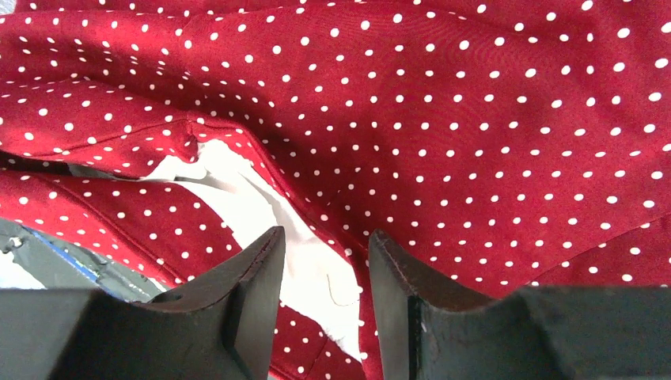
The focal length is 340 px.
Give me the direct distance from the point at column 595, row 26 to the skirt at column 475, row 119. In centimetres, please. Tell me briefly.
5.3 centimeters or so.
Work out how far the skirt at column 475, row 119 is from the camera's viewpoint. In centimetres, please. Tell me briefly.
Estimated at 14.6 centimeters.
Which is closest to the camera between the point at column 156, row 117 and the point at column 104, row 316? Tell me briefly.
The point at column 104, row 316 is closer.
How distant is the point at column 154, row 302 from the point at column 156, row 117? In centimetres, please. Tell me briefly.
It comes to 10.4 centimeters.
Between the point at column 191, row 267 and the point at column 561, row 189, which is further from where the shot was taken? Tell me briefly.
My answer is the point at column 191, row 267.
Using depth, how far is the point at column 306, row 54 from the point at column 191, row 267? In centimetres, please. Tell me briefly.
It comes to 12.7 centimeters.
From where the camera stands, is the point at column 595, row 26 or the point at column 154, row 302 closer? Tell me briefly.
The point at column 154, row 302 is in front.
